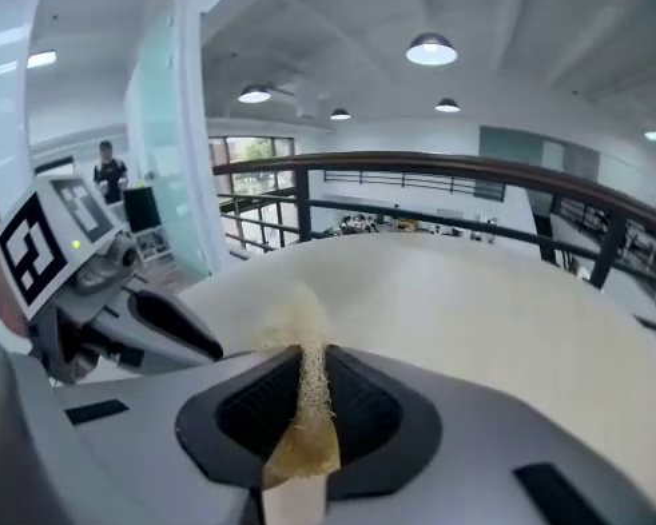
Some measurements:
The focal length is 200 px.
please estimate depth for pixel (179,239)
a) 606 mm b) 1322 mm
b) 1322 mm
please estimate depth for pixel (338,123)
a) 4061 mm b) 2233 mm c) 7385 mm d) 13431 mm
a) 4061 mm
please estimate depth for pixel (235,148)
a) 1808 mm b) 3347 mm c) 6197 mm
b) 3347 mm
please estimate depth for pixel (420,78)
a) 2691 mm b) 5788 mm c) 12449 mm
a) 2691 mm
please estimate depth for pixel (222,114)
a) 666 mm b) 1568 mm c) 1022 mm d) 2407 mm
d) 2407 mm
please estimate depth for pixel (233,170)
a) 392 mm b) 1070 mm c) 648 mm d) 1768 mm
b) 1070 mm
